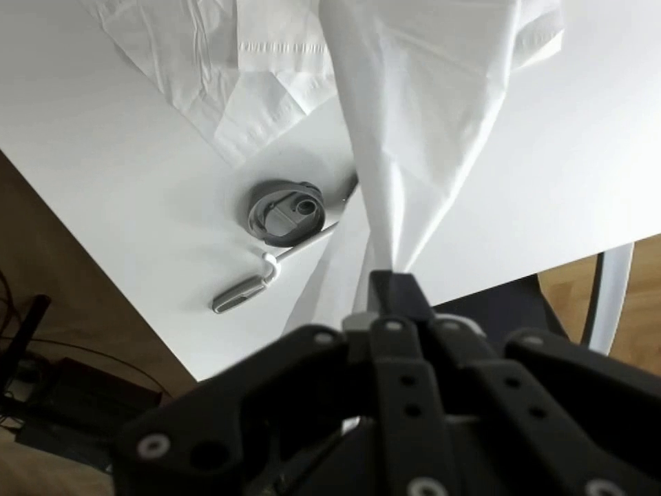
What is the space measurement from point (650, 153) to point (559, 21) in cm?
20.1

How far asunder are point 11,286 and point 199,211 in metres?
1.289

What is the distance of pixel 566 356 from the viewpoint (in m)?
0.117

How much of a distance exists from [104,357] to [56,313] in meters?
0.252

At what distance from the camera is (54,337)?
1.680 m

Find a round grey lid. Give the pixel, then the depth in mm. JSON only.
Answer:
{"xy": [287, 215], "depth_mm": 566}

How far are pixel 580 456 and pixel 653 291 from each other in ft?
6.772

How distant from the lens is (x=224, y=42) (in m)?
0.465

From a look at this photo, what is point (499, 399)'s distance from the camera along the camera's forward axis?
3.72 inches

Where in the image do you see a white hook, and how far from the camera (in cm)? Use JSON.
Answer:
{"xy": [239, 295], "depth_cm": 63.6}

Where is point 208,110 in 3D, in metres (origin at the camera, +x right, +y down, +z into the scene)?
(-0.122, -0.138, 0.502)

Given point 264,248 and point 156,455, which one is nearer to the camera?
point 156,455

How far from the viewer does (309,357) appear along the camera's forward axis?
0.369ft

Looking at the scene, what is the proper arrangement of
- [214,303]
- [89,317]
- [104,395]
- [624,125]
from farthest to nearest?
[104,395], [89,317], [214,303], [624,125]

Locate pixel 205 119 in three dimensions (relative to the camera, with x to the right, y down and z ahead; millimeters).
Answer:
(-127, -131, 508)

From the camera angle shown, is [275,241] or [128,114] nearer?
[128,114]

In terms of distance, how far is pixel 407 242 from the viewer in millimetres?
182

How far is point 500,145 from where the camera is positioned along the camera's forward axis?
0.557 meters

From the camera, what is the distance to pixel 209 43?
1.524 feet
